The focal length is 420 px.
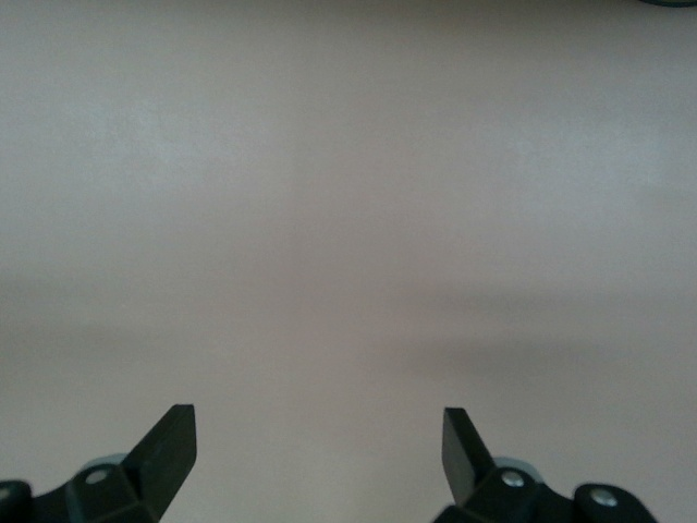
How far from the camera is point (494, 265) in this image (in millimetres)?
568

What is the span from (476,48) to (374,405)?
49.1 centimetres

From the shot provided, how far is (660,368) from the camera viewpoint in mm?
593

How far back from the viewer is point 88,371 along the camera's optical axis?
22.61 inches

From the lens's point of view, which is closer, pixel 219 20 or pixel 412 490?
pixel 219 20

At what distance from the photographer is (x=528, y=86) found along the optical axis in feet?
1.752

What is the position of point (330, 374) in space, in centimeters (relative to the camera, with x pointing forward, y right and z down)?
(58.5, -2.9, 15.4)

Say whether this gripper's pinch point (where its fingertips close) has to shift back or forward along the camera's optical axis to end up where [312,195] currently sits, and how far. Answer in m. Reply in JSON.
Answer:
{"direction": "forward", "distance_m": 0.385}

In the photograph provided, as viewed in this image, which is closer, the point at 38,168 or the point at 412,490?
the point at 38,168

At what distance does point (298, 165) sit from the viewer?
0.542m

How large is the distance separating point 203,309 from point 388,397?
11.10 inches

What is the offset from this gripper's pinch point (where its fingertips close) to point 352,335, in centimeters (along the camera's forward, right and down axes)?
(41.3, 1.2, 3.8)

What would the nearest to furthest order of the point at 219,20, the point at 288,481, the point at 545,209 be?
the point at 219,20
the point at 545,209
the point at 288,481

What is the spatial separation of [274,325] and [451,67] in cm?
40.6

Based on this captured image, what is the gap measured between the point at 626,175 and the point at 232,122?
0.520 m

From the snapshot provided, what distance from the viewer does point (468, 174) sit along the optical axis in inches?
21.62

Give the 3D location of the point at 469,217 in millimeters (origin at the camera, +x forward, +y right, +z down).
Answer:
(557, 157, -61)

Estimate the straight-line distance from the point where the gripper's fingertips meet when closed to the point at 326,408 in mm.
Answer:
452

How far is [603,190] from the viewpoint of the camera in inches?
21.88

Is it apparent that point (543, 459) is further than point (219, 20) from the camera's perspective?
Yes

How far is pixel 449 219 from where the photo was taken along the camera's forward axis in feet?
1.828

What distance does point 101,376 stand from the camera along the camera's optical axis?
1.890 feet

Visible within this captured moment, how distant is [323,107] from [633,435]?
0.634 meters

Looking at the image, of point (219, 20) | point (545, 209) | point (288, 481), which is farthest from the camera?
point (288, 481)

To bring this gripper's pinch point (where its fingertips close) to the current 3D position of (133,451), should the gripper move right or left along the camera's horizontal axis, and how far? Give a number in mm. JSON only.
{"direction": "left", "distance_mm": 51}

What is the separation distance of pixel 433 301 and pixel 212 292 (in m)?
0.298

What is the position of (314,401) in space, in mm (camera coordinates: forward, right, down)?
(590, -52, 194)
